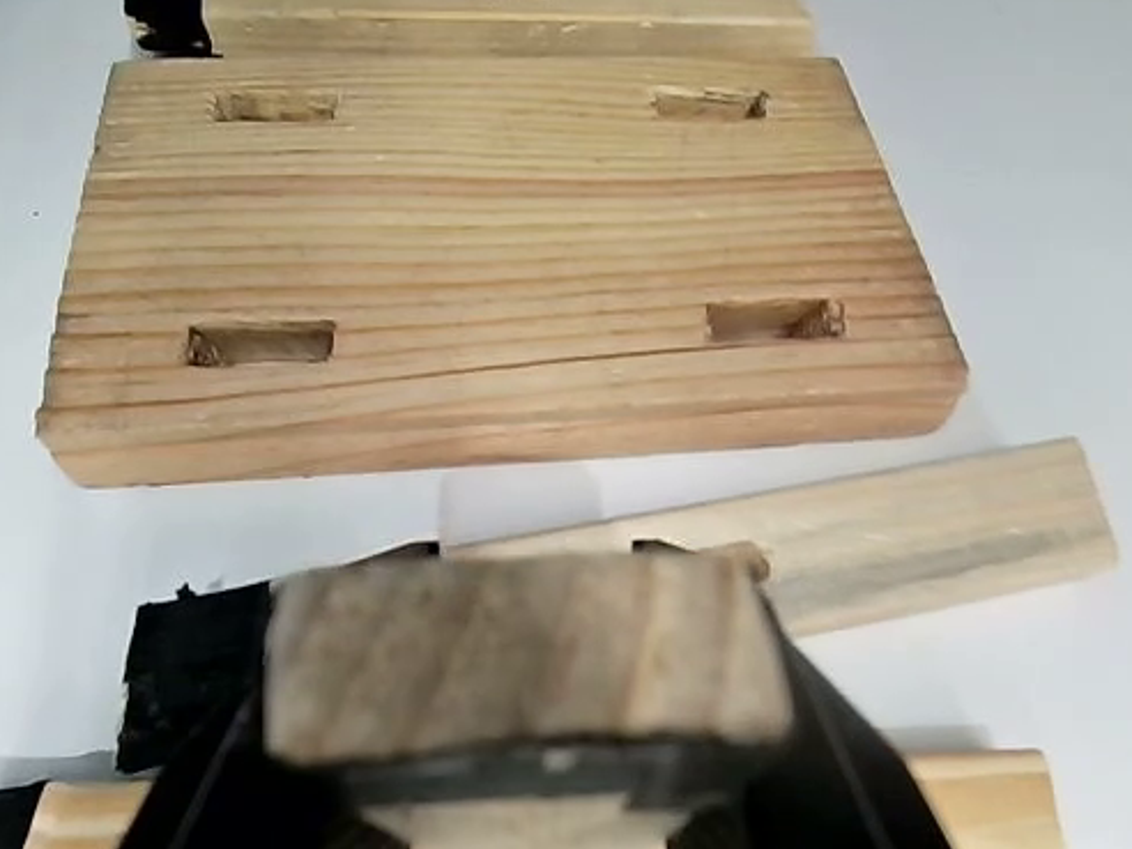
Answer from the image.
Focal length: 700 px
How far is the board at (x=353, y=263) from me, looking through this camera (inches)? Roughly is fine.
It's about 7 inches away.
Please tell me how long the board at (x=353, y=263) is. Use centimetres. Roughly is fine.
22 centimetres end to end.
